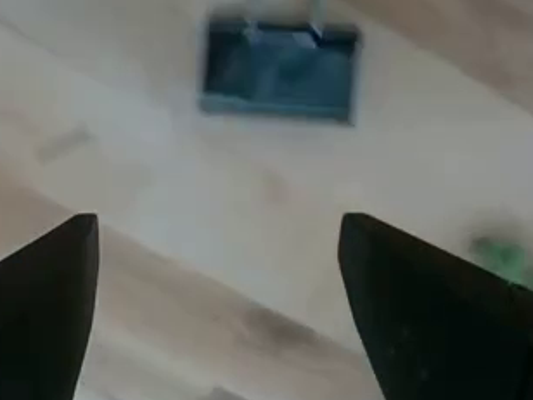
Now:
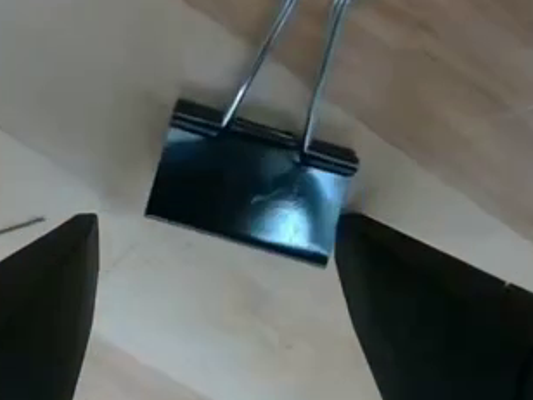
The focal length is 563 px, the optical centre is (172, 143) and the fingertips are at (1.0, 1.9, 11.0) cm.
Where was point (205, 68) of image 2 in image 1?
out of view
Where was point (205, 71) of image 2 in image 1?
out of view
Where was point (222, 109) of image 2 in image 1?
[244, 14]
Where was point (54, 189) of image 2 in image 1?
[107, 102]
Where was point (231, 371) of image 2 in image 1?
[262, 264]
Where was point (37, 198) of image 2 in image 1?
[92, 112]
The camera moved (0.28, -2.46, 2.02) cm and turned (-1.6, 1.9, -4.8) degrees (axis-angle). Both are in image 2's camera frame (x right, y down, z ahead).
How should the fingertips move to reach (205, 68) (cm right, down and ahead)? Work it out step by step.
In image 1: out of view, so can't triangulate
Estimated depth ≈ 9.2 cm
Right of the camera = (x − centre x) × depth / focal length = (205 − 172) × 9.2 / 563 = 0.5 cm
Down from the camera = (y − centre y) × depth / focal length = (68 − 143) × 9.2 / 563 = -1.2 cm
From the fingertips = (right, down, depth) − fingertips = (0.5, -1.2, 9.2) − (1.0, 1.9, 11.0) = (-0.5, -3.1, -1.8) cm
Between the fingers? no
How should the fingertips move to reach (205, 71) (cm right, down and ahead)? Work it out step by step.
In image 1: out of view, so can't triangulate
Estimated depth ≈ 9.2 cm
Right of the camera = (x − centre x) × depth / focal length = (205 − 172) × 9.2 / 563 = 0.5 cm
Down from the camera = (y − centre y) × depth / focal length = (71 − 143) × 9.2 / 563 = -1.2 cm
From the fingertips = (right, down, depth) − fingertips = (0.5, -1.2, 9.2) − (1.0, 1.9, 11.0) = (-0.5, -3.1, -1.8) cm
Between the fingers? no
